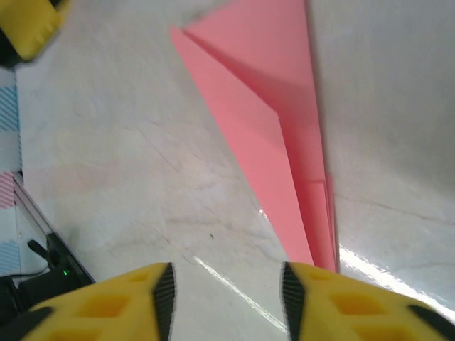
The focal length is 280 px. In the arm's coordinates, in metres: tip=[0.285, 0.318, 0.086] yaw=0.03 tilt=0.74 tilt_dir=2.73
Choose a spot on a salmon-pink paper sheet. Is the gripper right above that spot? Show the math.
Salmon-pink paper sheet: at (245, 53)
Going straight down, the gripper lands at: (319, 216)
Error right in the image ~ -0.048 m
Error up in the image ~ 0.091 m
Image right, in the arm's axes = (cos(yaw), sin(yaw)) = (cos(0.03), sin(0.03)) = (1.000, 0.030)
Image up, in the arm's axes = (-sin(yaw), cos(yaw)) = (-0.030, 1.000)
Move = error right * image right + error up * image up = -0.048 * (1.000, 0.030) + 0.091 * (-0.030, 1.000) = (-0.051, 0.090) m
New position = tip + move = (0.285, 0.318) + (-0.051, 0.090) = (0.234, 0.408) m
Distance to move = sqrt((-0.051)**2 + 0.090**2) = 0.103 m
Lined up (within 0.02 m)? 0.103 >= 0.02, so no
